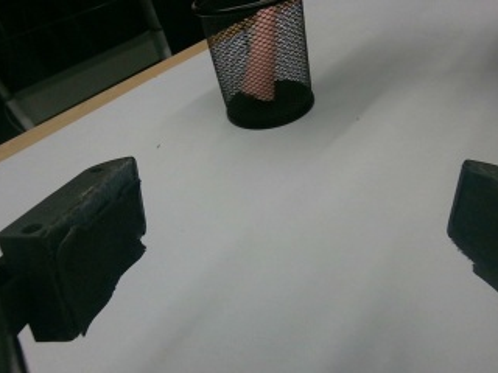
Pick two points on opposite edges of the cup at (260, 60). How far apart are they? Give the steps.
Real span ≈ 7.5 cm
Edge pixels: (214, 66), (307, 55)
Apparent span = √((307 − 214)² + (66 − 55)²) = 94 px
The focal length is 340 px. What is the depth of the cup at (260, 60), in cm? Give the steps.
Depth = focal length × real span ÷ apparent span = 340 × 7.5 ÷ 94 = 27.1 cm
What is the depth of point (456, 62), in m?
0.330
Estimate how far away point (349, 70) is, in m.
0.356
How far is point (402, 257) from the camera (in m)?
0.174
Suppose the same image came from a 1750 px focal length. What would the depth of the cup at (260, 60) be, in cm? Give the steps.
Depth = focal length × real span ÷ apparent span = 1750 × 7.5 ÷ 94 = 139.6 cm
